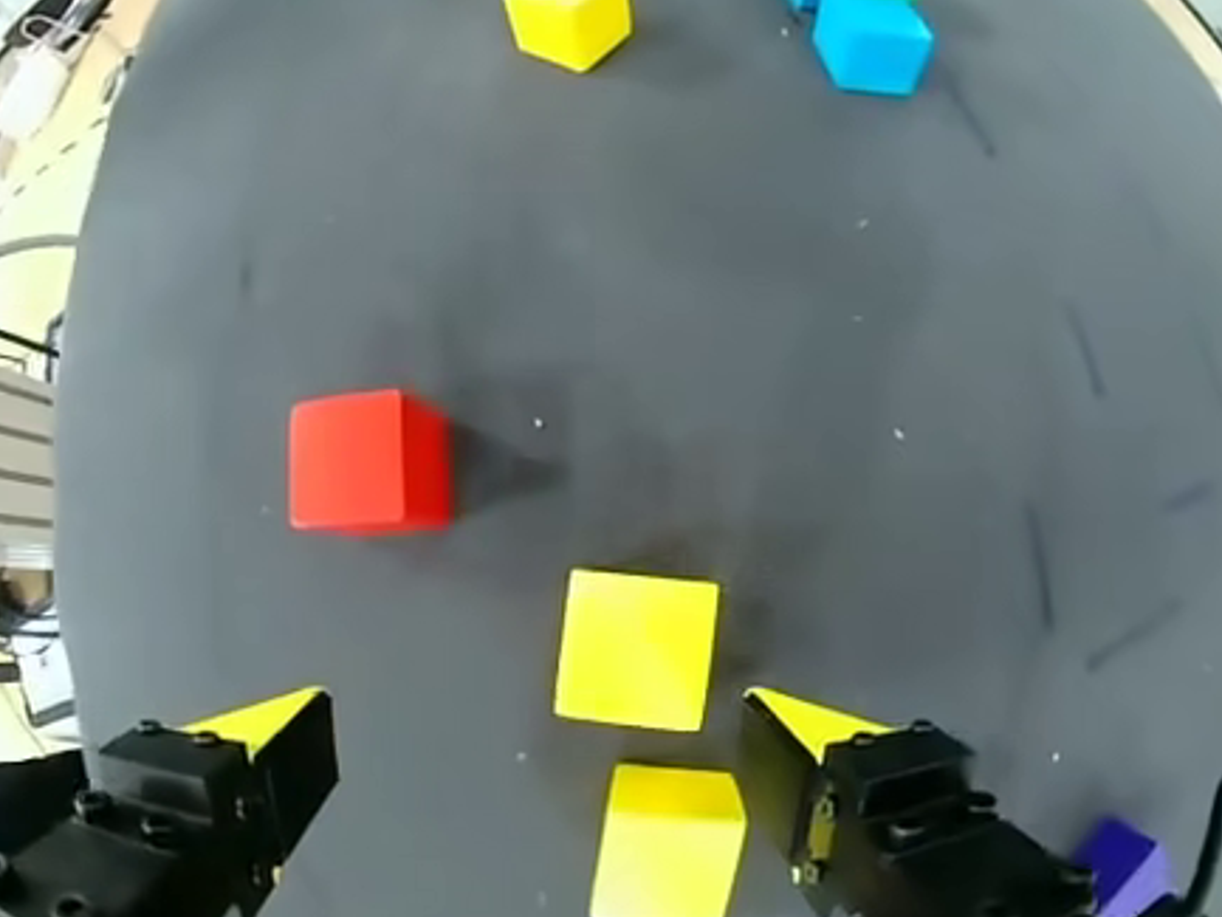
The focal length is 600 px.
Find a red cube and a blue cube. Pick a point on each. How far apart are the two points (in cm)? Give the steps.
Red cube: at (365, 450), depth: about 12.8 cm
Blue cube: at (873, 43), depth: about 12.9 cm
Difference across the image: about 19.5 cm
Depth difference = 12.9 - 12.8 = 0.1 cm
Total distance = sqrt(difference across the image^2 + depth difference^2) = sqrt(19.5^2 + 0.1^2) = 19.5 cm
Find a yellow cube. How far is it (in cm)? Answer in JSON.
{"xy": [568, 1], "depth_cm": 13.9}
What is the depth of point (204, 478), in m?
0.170
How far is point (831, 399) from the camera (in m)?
0.142
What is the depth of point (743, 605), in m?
0.139
